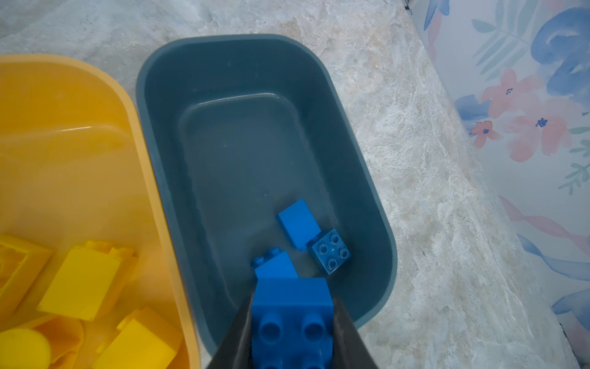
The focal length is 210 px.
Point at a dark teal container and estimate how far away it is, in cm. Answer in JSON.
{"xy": [351, 134], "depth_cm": 19.3}
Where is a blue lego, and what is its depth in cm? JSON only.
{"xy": [292, 314], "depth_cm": 7.0}
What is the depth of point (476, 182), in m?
0.332
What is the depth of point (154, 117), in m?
0.157
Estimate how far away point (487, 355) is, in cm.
26.6
